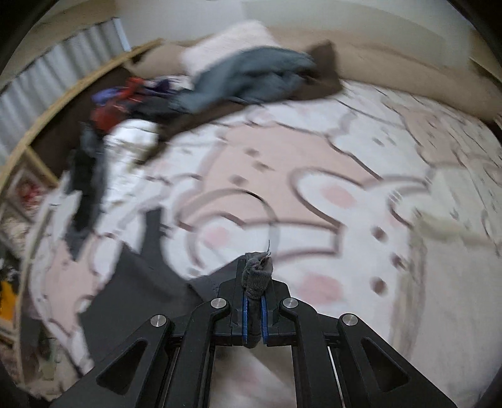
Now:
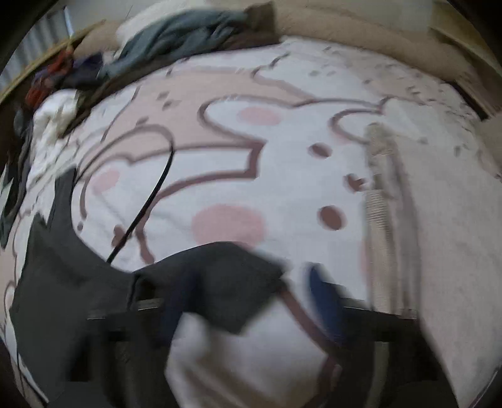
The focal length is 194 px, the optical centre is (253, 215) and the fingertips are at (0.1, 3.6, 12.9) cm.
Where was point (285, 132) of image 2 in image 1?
[358, 216]
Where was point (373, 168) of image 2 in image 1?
[412, 251]
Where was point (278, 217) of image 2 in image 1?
[350, 286]
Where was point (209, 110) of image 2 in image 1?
[298, 184]
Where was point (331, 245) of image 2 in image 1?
[376, 304]
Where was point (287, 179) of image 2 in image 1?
[358, 258]
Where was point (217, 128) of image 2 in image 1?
[307, 205]
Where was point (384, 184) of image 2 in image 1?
[414, 271]
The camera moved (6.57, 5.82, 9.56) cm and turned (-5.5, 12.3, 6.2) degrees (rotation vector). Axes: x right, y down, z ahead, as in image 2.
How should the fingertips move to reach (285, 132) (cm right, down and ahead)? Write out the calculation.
Same point in image 1: (358, 216)
Lens distortion: too large to triangulate
Depth by eye ≈ 21.7 cm
Right of the camera ≈ 4.0 cm
Down from the camera ≈ -10.0 cm
From the fingertips = (right, down, depth) - fingertips = (4.0, -10.0, 21.7) - (0.1, 3.6, 12.9) = (3.9, -13.6, 8.8) cm
Would the fingertips close on that exact spot? no
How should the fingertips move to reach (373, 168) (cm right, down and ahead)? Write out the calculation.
Same point in image 1: (412, 251)
Lens distortion: too large to triangulate
Depth by eye ≈ 17.8 cm
Right of the camera ≈ 13.2 cm
Down from the camera ≈ -5.1 cm
From the fingertips = (right, down, depth) - fingertips = (13.2, -5.1, 17.8) - (0.1, 3.6, 12.9) = (13.1, -8.7, 4.9) cm
Would the fingertips close on that exact spot? no
